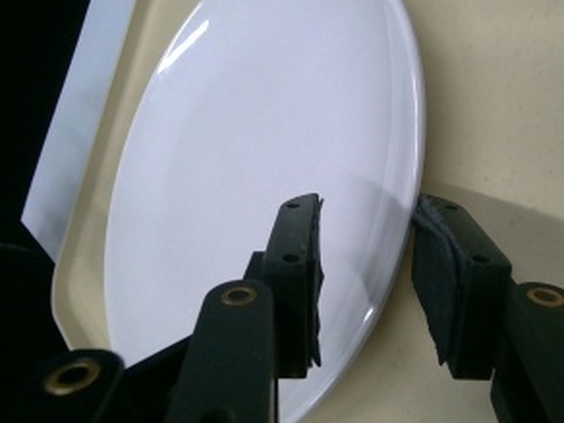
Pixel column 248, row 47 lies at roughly 0.196 m from the camera.
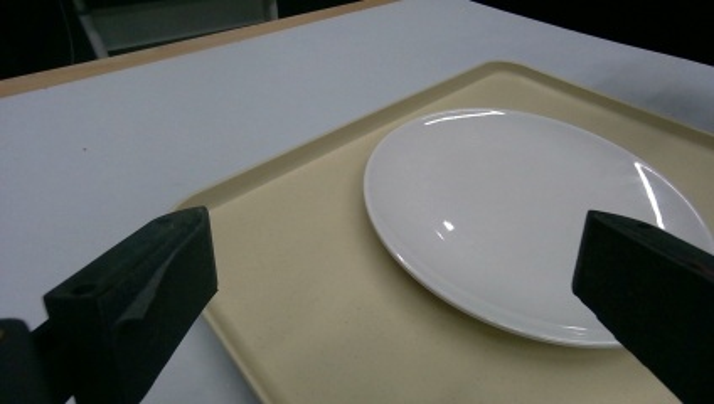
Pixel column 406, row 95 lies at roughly 0.355 m from the camera.
